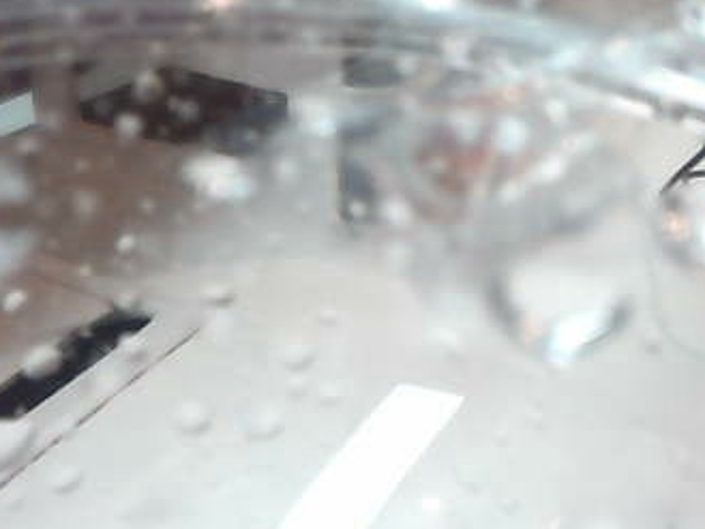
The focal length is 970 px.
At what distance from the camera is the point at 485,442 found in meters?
0.257

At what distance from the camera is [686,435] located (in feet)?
0.856

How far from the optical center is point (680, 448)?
0.256 meters

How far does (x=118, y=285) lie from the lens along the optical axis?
31.4 cm

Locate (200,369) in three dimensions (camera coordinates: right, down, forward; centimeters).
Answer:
(-4.3, 3.0, 28.0)

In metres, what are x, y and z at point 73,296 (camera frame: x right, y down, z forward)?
(-0.086, 0.010, 0.309)

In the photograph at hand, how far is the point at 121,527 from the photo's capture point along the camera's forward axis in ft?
0.750

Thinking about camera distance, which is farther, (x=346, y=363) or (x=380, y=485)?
(x=346, y=363)

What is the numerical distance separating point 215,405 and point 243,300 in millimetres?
51

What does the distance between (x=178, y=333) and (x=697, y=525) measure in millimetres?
155

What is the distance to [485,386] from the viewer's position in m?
0.277

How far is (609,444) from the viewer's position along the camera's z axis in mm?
257

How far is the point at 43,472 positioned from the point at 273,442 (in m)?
0.056

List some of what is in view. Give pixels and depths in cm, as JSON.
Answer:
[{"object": "cup wall", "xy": [388, 455], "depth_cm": 25.2}]

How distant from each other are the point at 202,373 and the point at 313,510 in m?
0.062

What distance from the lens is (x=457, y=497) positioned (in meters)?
0.239

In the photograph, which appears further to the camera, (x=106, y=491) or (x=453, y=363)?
(x=453, y=363)

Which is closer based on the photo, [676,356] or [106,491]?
[106,491]
